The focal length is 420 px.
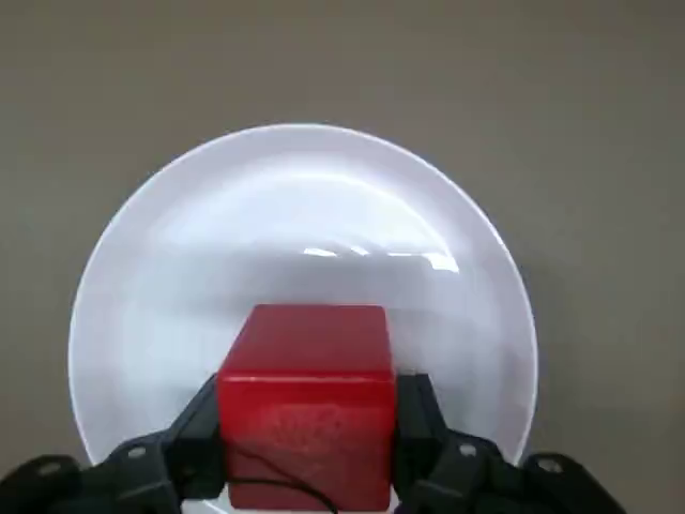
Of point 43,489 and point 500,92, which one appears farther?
point 500,92

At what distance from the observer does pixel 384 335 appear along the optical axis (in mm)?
134

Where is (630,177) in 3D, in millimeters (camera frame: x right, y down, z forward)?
(117, -35, 169)

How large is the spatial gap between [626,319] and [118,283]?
0.215 meters

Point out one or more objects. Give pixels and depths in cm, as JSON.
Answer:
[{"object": "red cube", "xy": [307, 407], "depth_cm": 11.1}, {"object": "white plate", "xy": [302, 246], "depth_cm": 17.6}]

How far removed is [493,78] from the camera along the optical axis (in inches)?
6.82

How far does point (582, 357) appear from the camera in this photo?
0.170 meters

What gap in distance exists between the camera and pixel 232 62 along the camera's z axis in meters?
0.182

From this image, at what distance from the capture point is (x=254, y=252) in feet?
0.582

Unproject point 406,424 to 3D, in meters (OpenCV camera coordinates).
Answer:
(0.016, 0.044, 0.112)

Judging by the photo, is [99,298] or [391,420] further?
[99,298]

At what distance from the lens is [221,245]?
178 mm

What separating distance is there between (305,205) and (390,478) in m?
0.108

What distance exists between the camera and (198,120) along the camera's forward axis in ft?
0.600

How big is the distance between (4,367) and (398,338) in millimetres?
180

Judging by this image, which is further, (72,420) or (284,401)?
(72,420)

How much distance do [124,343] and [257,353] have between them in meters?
0.093

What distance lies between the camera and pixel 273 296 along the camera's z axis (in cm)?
17.6
